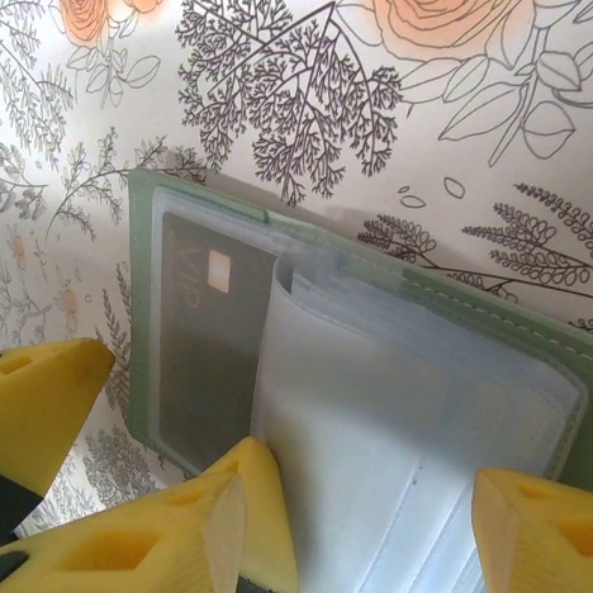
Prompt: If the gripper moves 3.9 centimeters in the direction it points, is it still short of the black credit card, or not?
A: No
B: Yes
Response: B

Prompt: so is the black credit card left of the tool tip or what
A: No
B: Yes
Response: B

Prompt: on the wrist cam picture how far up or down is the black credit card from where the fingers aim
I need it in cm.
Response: Up: 1.9 centimeters.

